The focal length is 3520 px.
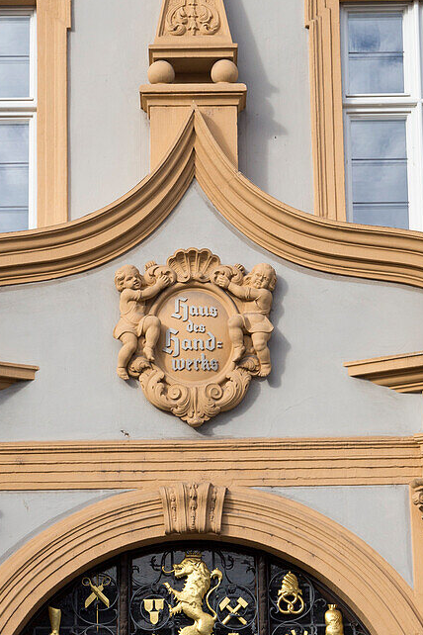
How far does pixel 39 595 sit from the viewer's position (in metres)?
20.0

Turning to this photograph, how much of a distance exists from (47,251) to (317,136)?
2.44 meters

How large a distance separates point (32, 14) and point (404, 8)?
8.18ft

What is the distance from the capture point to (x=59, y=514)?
66.7ft

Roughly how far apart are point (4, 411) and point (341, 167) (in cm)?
325

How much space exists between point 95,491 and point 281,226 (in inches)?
81.9

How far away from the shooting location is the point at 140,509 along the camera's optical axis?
20.3 m

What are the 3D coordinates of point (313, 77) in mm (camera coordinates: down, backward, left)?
(-1561, -22897, -666)

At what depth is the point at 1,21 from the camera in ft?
77.3

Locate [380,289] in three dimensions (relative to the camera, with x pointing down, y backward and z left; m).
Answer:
(-0.17, -21.16, -1.02)

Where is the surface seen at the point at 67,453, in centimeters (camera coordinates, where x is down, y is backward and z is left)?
(79, -2043, 83)

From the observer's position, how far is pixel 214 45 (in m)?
22.4

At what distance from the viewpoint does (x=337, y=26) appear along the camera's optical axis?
2316 centimetres

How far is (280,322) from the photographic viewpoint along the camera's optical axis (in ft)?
69.0

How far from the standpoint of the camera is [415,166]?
2308cm

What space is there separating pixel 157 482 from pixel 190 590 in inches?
25.9

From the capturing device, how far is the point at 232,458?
20.5 meters

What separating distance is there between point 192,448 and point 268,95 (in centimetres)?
326
